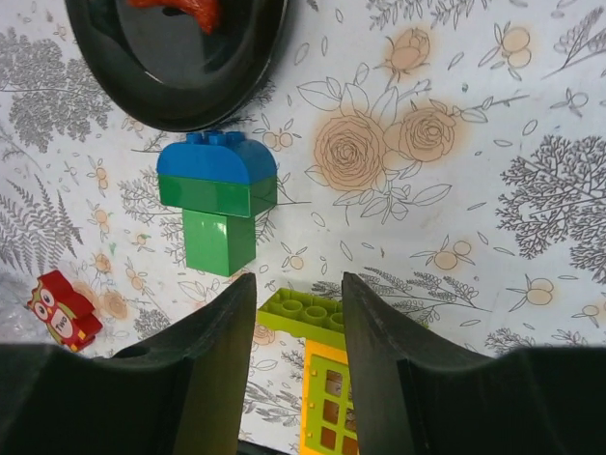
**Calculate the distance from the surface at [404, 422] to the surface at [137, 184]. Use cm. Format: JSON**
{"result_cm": 26}

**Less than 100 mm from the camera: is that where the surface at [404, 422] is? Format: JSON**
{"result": true}

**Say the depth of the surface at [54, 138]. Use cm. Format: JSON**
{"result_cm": 30}

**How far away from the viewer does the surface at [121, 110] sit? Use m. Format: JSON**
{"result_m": 0.26}

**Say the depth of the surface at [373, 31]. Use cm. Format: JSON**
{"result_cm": 18}

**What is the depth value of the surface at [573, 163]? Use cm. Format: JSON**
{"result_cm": 17}

